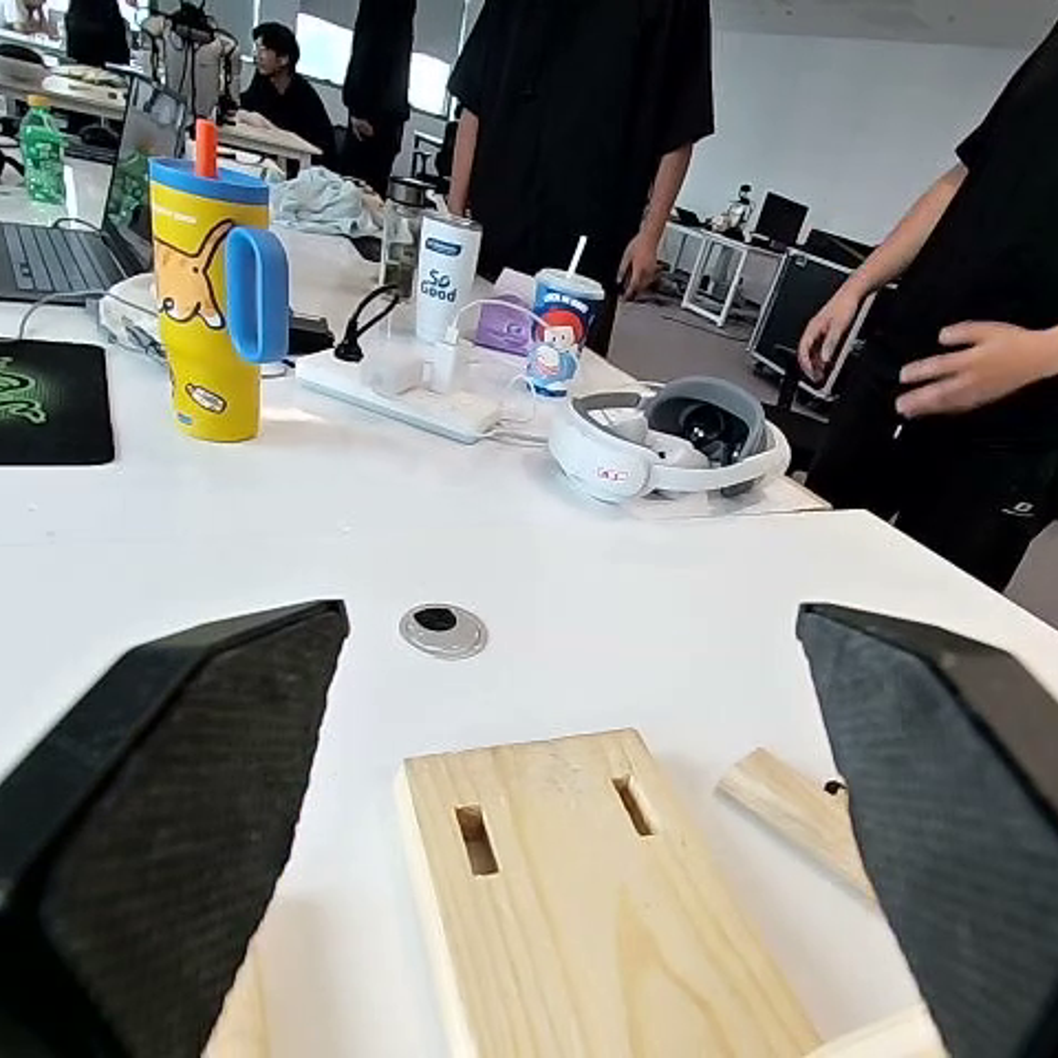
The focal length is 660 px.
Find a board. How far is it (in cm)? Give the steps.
Pixel: (589, 935)
Edge pixels: (425, 933), (727, 890)
Size in pixels = sqrt((727 - 425)^2 + (933 - 890)^2) = 305 px
Physical size ≈ 12.8 cm
Depth = focal length * physical size / size in pixels = 660 * 12.8 / 305 = 27.7 cm
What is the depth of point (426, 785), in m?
0.29
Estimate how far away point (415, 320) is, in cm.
73.7
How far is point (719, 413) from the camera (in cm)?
69.3
